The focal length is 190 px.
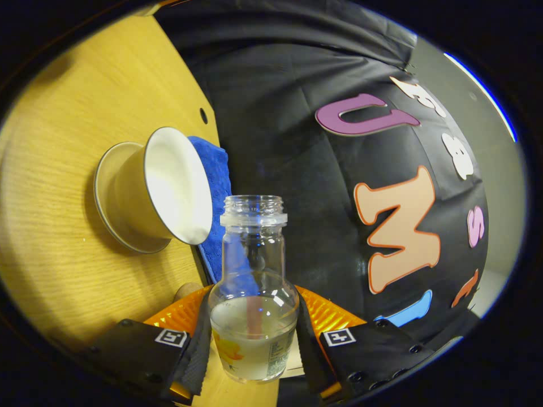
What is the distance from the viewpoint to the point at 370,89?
0.52 metres

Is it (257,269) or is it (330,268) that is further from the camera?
(330,268)

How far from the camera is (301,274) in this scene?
1.493ft

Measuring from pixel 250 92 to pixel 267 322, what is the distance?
2.424ft

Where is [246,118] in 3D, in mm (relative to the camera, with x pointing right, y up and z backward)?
(-81, 336, -556)

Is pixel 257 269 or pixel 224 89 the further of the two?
pixel 224 89

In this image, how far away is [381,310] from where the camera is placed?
38.7 centimetres

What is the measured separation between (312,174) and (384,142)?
0.931 ft

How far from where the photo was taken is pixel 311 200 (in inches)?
18.90

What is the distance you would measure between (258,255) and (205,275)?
0.20m

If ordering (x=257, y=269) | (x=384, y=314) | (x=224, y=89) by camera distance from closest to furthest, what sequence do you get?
(x=257, y=269), (x=384, y=314), (x=224, y=89)

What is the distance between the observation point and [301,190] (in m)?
0.49

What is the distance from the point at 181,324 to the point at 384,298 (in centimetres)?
57.3

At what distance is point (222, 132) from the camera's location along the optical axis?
1.852ft

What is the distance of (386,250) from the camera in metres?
0.42

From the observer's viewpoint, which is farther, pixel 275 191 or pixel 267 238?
pixel 275 191

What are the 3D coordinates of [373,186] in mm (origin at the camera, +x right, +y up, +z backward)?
(288, 54, -449)

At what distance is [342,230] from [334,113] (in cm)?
41.7

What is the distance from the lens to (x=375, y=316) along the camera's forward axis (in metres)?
0.38

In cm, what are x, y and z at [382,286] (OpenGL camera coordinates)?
(33.5, -27.1, -40.4)

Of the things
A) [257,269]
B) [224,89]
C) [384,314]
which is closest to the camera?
[257,269]

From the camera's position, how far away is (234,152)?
546 mm

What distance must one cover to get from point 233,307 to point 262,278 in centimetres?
2.5
